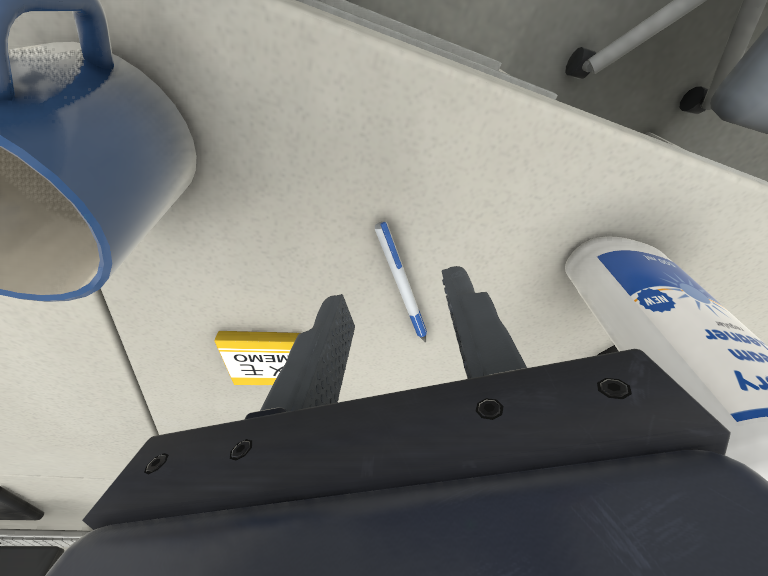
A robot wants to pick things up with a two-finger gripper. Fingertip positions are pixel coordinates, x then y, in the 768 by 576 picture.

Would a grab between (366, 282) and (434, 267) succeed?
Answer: Yes

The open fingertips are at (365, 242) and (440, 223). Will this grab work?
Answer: No

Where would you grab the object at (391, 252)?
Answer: [[387, 293], [424, 283]]

